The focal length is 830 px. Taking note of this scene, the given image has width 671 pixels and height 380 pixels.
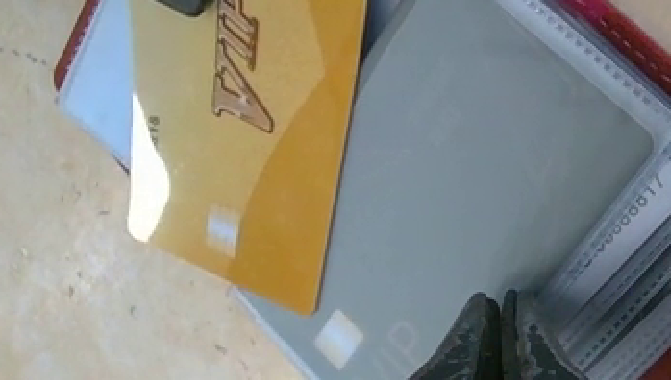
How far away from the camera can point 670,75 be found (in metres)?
0.138

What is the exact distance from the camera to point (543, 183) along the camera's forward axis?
140 mm

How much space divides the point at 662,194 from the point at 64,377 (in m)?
0.185

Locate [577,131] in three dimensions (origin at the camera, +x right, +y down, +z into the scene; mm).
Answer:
(40, -10, 135)

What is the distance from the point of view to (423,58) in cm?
15.0

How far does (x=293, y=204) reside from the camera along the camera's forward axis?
0.173 metres

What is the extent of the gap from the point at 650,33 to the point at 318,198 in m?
0.072

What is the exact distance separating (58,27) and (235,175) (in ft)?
0.247

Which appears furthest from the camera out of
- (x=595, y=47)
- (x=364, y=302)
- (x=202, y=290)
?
(x=202, y=290)

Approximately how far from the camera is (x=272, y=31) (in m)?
0.168

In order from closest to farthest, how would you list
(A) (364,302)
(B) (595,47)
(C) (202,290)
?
1. (B) (595,47)
2. (A) (364,302)
3. (C) (202,290)

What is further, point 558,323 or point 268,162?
point 268,162

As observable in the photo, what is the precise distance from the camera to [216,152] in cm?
18.3

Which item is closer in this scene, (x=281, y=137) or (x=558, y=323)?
(x=558, y=323)

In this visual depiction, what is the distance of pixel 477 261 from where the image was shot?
150 millimetres

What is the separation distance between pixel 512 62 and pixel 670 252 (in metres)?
0.042

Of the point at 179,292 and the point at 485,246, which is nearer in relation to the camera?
the point at 485,246

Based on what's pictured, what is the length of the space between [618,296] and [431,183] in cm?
4.0

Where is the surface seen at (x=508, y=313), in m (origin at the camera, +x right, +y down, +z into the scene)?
(0.027, 0.020, 0.129)

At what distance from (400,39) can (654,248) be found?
59 millimetres

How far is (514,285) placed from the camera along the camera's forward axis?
146 mm

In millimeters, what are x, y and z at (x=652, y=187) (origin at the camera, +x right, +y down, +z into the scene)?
(51, 0, 129)

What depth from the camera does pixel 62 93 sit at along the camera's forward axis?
211 millimetres
